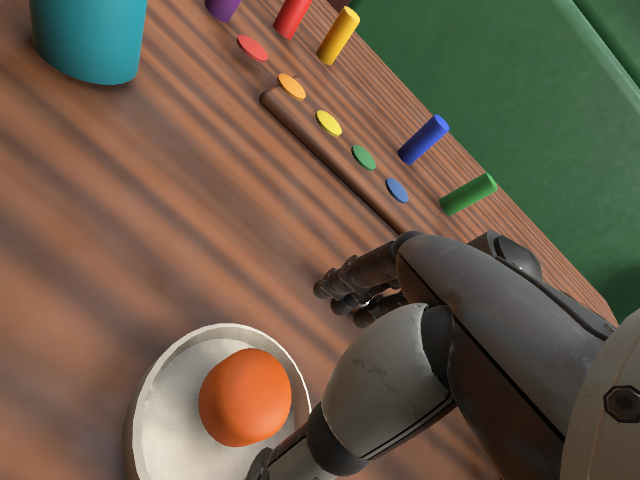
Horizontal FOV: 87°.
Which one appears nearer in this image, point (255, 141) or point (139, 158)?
point (139, 158)

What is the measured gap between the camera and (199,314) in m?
0.215

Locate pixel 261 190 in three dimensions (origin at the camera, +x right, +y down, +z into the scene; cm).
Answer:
(-5.5, -4.7, 31.8)

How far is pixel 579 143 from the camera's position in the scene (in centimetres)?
127.7

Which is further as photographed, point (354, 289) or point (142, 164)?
point (142, 164)

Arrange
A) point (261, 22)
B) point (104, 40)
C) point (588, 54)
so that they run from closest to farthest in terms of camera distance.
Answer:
point (104, 40), point (261, 22), point (588, 54)

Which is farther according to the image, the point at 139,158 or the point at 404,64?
the point at 404,64

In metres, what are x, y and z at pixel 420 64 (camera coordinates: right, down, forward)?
(0.383, -0.669, 1.287)

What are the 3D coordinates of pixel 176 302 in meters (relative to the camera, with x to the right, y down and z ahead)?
(-0.089, 0.039, 0.209)

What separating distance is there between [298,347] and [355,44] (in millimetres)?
841

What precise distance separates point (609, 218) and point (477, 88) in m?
0.779

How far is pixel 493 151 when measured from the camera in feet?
4.533

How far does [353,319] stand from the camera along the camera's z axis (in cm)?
18.7

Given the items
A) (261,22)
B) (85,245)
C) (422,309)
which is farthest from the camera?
(261,22)

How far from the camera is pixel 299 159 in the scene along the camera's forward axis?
39.0 cm

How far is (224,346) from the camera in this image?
0.677 feet

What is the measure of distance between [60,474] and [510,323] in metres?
0.182

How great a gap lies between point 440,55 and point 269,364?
139.3cm

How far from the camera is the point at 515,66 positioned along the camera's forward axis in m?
1.204

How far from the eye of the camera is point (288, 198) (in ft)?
1.108

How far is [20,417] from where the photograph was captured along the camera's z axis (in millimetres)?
141

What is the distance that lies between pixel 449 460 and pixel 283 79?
0.437m

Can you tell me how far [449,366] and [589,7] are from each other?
1.660 meters
